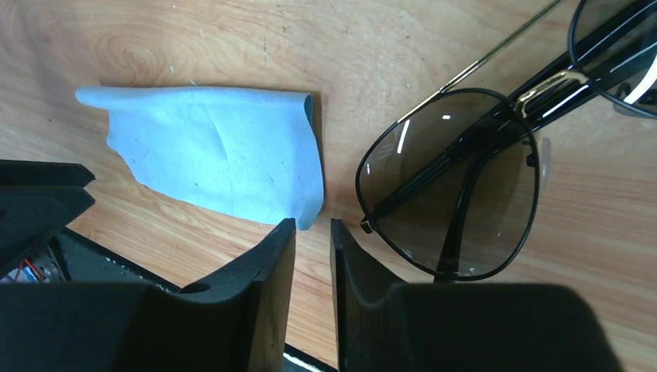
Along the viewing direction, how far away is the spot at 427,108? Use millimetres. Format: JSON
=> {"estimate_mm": 111}
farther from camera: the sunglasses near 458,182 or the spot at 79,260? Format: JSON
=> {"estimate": "spot at 79,260"}
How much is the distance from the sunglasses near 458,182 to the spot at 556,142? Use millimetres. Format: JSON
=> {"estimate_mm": 31}
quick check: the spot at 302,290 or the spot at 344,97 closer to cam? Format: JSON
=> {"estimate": "spot at 344,97"}
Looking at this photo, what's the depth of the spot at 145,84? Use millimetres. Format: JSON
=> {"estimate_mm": 173}
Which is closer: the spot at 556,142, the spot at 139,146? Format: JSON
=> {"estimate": "spot at 556,142"}
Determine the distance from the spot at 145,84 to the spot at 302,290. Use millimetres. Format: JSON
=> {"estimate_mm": 139}
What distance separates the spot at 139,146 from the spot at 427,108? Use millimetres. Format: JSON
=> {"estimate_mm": 162}
